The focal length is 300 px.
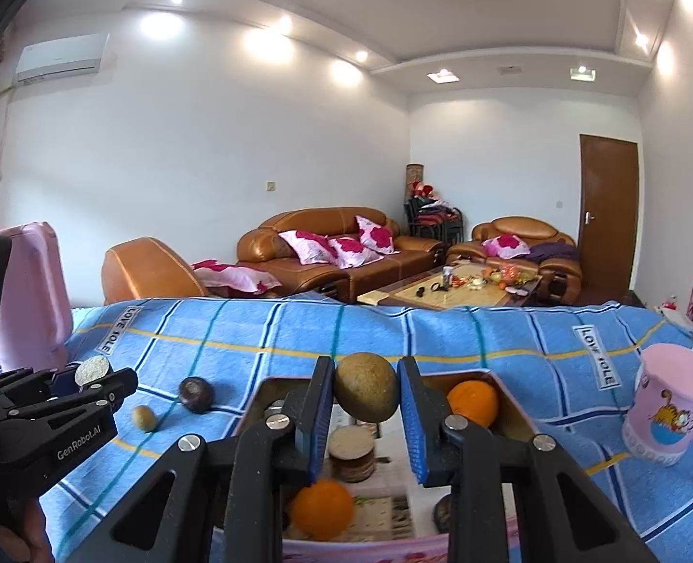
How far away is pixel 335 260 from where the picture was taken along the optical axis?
2.35 m

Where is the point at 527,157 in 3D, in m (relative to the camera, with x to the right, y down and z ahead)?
(2.419, -1.707, 3.204)

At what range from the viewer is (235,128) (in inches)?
87.46

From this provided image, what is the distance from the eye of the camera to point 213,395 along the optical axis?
0.26 meters

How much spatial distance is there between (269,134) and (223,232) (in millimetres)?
1030

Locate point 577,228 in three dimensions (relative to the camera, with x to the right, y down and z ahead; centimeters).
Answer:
(297.8, -71.0, 295.6)

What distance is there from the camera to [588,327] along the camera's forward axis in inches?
10.89

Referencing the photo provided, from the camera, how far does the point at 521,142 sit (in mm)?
3209

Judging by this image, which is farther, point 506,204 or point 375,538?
point 506,204

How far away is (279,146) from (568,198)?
3.55 meters

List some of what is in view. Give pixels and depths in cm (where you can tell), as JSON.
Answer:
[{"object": "small green fruit", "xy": [144, 418], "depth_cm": 20.3}, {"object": "dark fruit", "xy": [195, 394], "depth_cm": 24.1}, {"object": "pink tin box", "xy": [360, 552]}, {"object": "pink cup", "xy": [669, 405]}, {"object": "brownish round fruit", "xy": [367, 392], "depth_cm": 10.5}]

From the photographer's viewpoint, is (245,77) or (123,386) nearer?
(123,386)

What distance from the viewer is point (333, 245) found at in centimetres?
250.1

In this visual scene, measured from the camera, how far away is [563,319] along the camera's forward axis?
0.964 feet

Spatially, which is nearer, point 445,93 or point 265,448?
point 265,448

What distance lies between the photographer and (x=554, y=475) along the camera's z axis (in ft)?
0.16

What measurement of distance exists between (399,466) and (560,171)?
4.22 m

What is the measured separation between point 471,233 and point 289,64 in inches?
123.91
